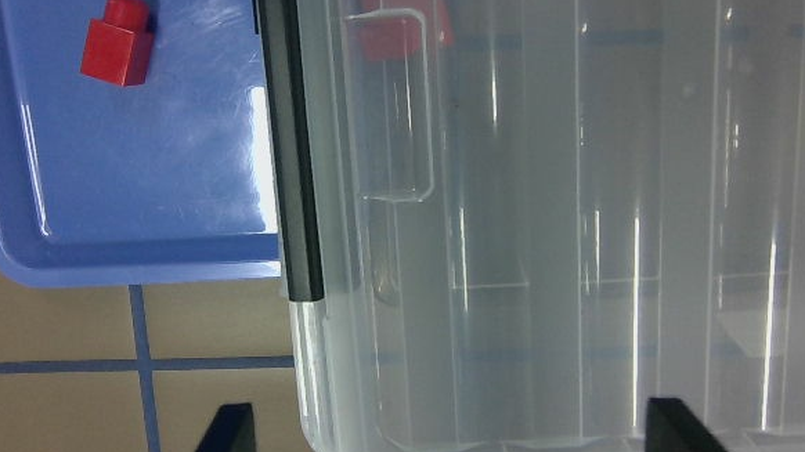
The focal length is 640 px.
In the wrist camera image, what side-to-side and up-down translation aligns the tool tip with the red block at column 118, row 40? Give it in centimetres. -> left: 19.0; up: 12.0
how much further forward from fingertips to the red block at column 118, row 40
Give it in centimetres. Digits only. -> 25.7
